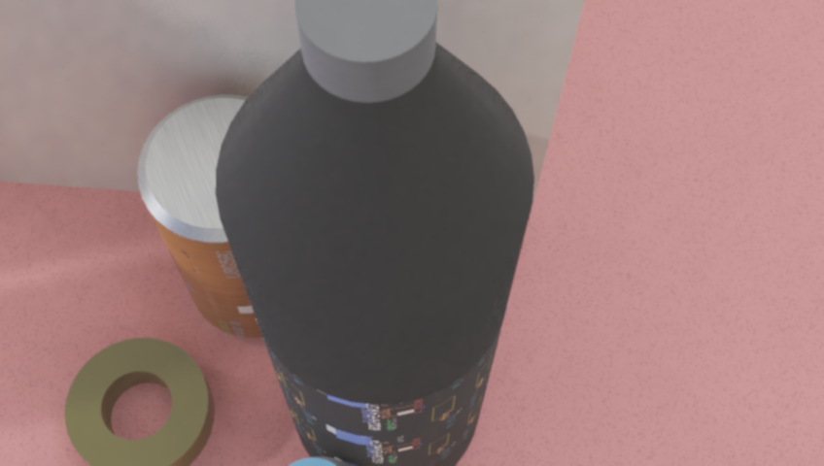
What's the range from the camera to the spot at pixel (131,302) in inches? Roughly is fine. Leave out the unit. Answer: 21
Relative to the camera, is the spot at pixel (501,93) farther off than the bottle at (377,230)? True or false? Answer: True.
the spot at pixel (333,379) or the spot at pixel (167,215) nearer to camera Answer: spot at pixel (333,379)
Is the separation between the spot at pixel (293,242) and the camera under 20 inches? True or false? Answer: True.
